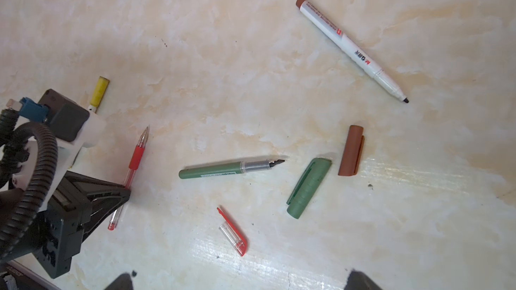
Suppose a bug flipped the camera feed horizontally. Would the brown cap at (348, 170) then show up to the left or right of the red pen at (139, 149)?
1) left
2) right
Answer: 1)
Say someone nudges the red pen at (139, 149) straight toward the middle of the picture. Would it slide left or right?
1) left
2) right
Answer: 2)
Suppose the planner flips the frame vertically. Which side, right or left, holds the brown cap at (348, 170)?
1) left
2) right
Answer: 2)
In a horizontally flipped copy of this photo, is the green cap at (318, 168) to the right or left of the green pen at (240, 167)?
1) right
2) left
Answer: 2)
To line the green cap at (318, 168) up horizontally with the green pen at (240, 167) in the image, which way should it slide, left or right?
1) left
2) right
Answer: 1)
